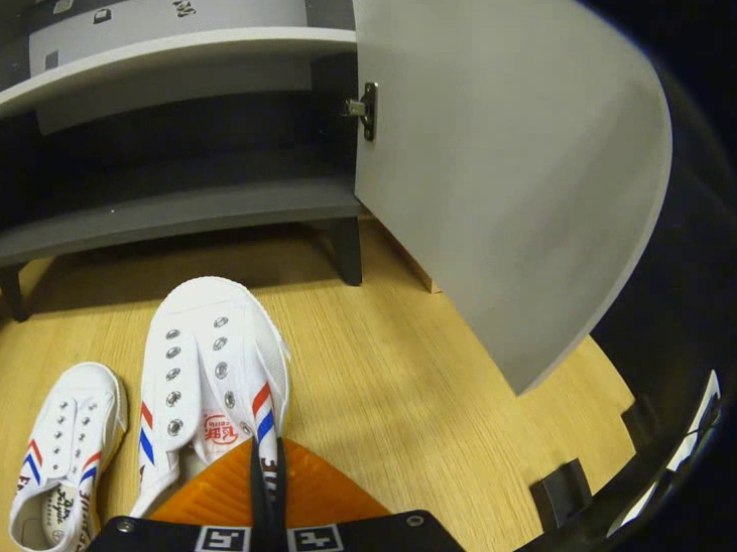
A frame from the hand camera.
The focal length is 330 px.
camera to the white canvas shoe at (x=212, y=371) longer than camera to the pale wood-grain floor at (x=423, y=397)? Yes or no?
No
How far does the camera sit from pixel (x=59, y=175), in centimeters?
34.9
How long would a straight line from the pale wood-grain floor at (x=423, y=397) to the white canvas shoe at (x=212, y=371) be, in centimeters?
21.3
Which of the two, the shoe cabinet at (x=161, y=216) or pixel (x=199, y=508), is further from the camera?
shoe cabinet at (x=161, y=216)
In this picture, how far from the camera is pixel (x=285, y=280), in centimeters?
39.1
